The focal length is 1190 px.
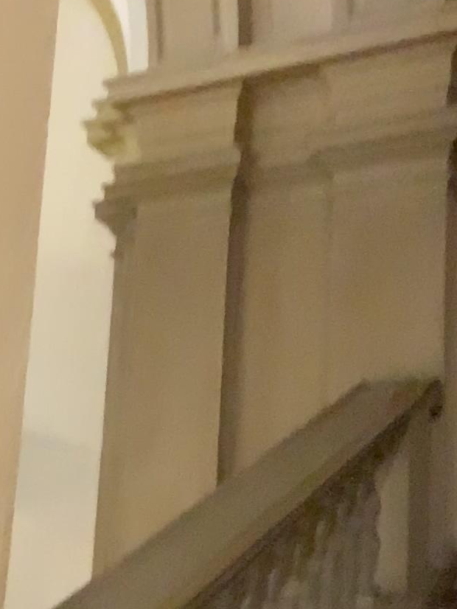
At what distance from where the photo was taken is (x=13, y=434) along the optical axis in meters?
1.71

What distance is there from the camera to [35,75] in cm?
187

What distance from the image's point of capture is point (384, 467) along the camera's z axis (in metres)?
4.70

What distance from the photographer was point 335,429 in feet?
14.0

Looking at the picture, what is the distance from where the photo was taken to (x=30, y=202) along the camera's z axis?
180 centimetres

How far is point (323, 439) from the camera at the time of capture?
4.19 metres

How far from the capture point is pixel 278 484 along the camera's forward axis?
3.80 metres

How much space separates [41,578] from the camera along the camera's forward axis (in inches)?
114
